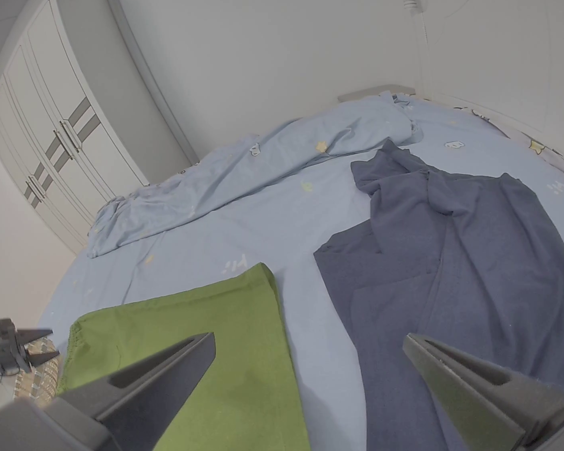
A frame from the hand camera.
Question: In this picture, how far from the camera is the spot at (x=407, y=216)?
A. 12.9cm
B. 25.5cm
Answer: B.

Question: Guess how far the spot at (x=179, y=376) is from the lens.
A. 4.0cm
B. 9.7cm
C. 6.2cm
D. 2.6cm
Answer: C.

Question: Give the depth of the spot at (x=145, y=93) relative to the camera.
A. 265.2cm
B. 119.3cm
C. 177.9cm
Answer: B.

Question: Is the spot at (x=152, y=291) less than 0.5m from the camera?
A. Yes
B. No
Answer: A.

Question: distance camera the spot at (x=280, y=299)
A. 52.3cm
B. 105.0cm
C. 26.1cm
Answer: C.

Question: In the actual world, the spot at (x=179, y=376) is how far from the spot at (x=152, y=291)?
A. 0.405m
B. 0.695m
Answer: A.

